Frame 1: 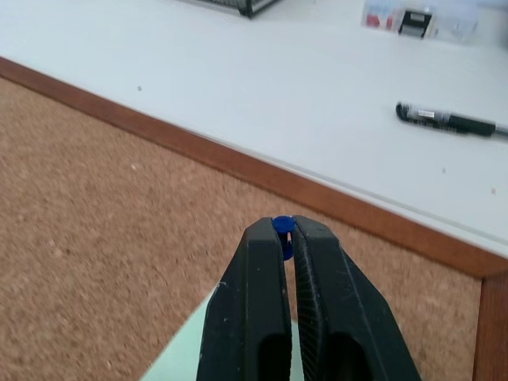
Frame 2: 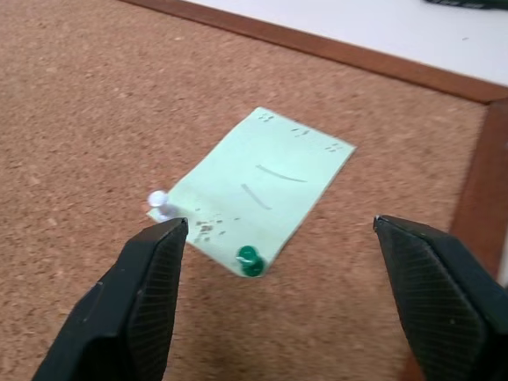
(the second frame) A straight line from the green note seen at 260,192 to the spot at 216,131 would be 4.0 cm long.
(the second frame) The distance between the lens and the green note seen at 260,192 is 13.4 cm.
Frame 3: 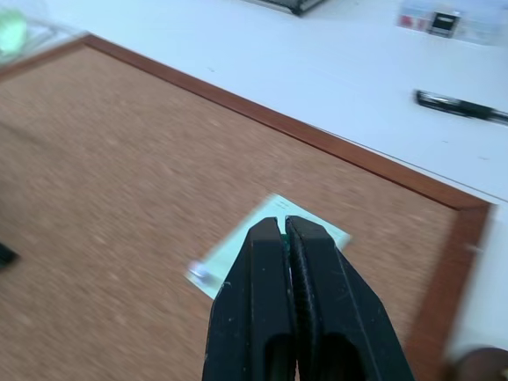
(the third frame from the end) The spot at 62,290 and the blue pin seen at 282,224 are 9.2 cm apart.
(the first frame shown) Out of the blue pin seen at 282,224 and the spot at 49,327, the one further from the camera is the spot at 49,327.
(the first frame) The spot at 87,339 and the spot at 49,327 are 1.5 cm apart.
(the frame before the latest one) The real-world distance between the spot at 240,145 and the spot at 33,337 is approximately 10.1 cm.
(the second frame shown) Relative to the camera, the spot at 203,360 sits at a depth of 9.7 cm.
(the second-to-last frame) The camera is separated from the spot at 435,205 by 12.8 cm.
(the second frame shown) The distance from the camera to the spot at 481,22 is 23.4 cm.
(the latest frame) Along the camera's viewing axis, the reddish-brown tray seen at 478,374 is 14.3 cm out.
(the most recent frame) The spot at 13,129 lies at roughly 24.2 cm from the camera.
